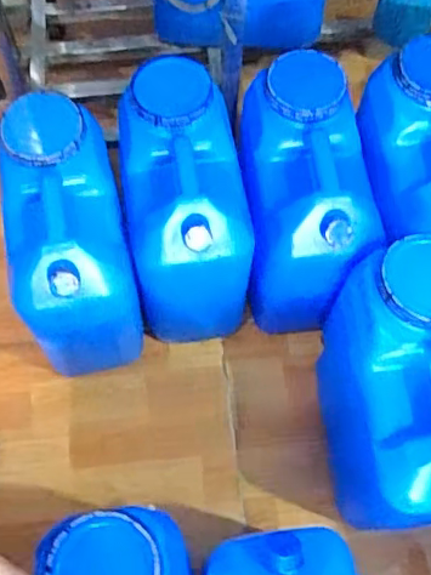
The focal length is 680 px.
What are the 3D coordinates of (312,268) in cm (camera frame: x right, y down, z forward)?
(14.2, -3.1, 101.2)

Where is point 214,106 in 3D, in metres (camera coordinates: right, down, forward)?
(-0.002, -0.272, 0.990)

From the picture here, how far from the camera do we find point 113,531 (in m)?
0.765

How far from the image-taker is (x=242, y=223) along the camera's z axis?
1.006 m

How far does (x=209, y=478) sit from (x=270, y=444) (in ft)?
0.403

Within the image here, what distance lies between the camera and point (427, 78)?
1.032 metres

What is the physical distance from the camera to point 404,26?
4.342 ft

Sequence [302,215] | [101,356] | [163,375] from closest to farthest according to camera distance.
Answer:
1. [302,215]
2. [101,356]
3. [163,375]

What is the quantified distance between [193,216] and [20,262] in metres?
0.242

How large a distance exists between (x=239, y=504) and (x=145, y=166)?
0.594 meters

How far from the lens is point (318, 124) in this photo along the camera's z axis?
1008 mm

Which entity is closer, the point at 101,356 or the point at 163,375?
the point at 101,356

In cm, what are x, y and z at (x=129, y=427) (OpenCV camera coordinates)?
(-15.5, 24.5, 124.9)

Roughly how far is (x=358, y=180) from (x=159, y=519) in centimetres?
56.6

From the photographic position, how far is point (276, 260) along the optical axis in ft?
3.311

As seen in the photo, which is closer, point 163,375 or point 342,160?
point 342,160

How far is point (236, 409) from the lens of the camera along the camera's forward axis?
1.272m

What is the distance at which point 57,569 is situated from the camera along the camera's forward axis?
29.28 inches

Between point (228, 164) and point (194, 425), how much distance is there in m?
0.496

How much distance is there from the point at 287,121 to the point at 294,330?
42.3 cm

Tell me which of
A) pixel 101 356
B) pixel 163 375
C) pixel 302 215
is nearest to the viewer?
pixel 302 215

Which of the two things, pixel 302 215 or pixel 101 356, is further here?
pixel 101 356

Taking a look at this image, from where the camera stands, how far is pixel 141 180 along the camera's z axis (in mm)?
1026
